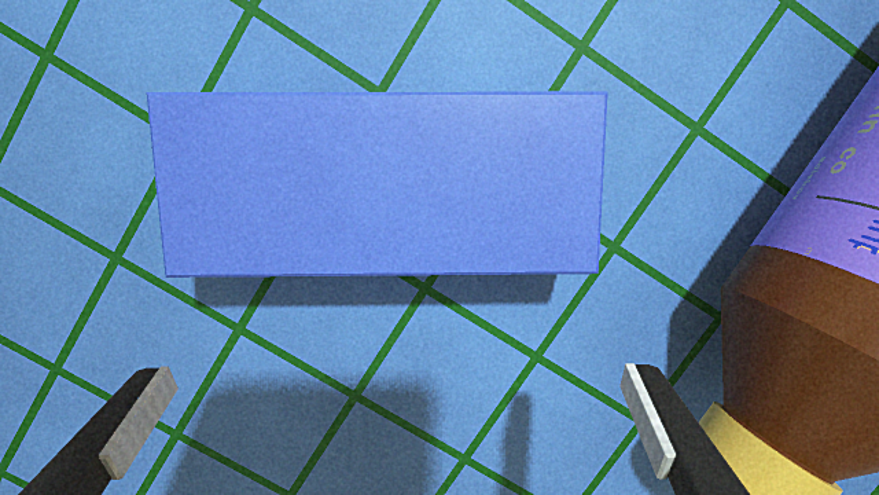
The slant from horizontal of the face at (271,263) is 0°.
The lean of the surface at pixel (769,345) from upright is 15°.
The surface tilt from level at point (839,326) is 52°.
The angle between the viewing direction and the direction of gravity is 10°.
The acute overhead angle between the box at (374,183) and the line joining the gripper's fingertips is 1°.
